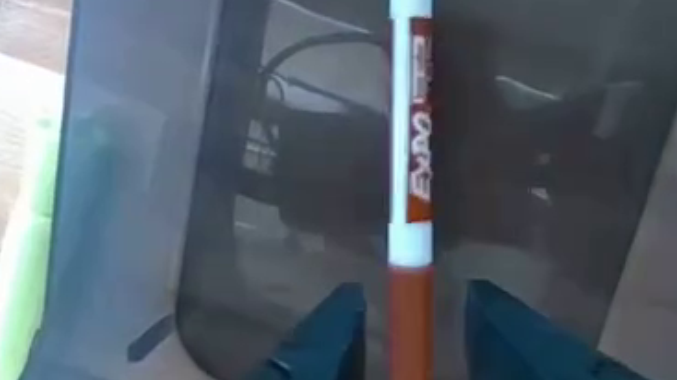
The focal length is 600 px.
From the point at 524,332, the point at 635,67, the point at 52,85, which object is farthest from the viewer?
the point at 52,85

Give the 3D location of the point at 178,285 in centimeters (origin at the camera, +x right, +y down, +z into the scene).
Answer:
(-4.8, 2.9, 18.2)

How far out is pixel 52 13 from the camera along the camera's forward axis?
0.561 feet

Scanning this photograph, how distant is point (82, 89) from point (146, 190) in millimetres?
34

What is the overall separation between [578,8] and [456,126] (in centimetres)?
4.1

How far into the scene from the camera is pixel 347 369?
7.4cm

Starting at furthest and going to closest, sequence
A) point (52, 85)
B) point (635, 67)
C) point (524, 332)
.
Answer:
point (52, 85) → point (635, 67) → point (524, 332)

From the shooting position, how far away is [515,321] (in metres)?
0.085

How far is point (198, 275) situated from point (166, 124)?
0.148 feet

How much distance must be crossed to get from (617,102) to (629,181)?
21mm

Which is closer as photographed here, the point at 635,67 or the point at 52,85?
the point at 635,67

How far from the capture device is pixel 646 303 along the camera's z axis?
0.157 meters

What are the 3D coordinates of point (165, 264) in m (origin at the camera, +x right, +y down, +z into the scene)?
(-0.052, 0.022, 0.181)

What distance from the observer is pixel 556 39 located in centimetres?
14.9

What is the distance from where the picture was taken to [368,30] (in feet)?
0.514

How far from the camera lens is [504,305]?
0.092m

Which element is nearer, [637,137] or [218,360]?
[637,137]

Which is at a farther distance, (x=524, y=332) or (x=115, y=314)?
(x=115, y=314)

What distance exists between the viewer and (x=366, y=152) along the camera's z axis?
0.534ft

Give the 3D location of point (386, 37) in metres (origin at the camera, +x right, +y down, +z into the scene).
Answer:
(0.013, -0.039, 0.156)

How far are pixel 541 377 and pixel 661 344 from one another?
0.112m

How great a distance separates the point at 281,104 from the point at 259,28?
2.1 centimetres

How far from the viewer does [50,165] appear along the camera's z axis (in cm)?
18.0
